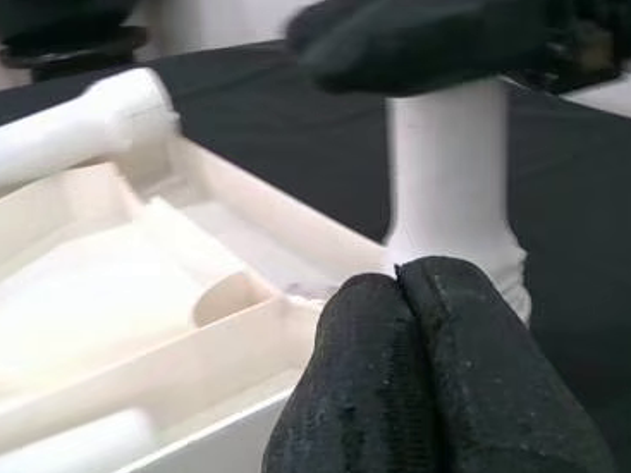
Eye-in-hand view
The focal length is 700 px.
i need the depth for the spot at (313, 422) 2.6 in
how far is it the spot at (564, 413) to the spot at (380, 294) 1.1 in
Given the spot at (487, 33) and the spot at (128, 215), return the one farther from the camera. the spot at (128, 215)
